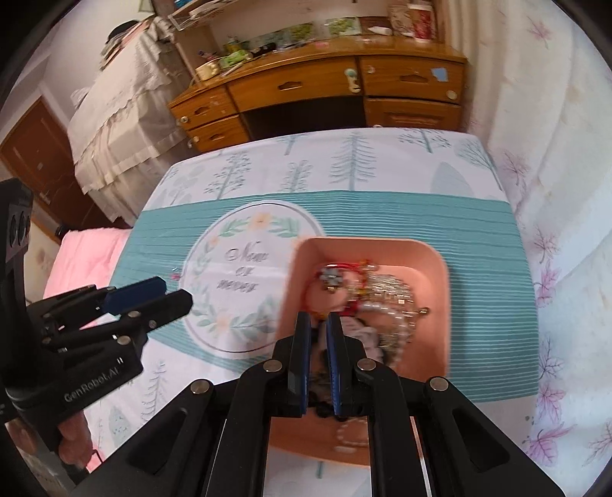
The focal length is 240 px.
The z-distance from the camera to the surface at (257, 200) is 12.4 inches.
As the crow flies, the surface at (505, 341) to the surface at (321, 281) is 7.7 inches.
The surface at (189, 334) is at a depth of 9.4 inches.
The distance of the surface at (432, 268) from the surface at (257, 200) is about 9.6 inches.
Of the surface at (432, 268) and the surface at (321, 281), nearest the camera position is the surface at (432, 268).
